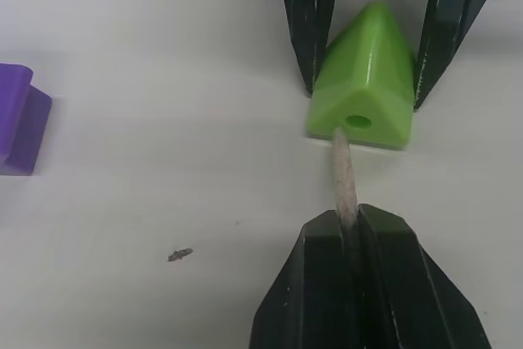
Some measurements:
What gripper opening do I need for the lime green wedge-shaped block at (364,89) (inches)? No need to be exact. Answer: My estimate is 1in.
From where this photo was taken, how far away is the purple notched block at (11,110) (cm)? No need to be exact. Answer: I'd say 12cm.
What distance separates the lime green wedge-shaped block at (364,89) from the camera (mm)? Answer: Approximately 107mm.
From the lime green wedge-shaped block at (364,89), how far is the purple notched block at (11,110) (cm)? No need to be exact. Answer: The distance is about 10cm.
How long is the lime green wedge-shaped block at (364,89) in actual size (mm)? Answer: I'd guess 39mm.
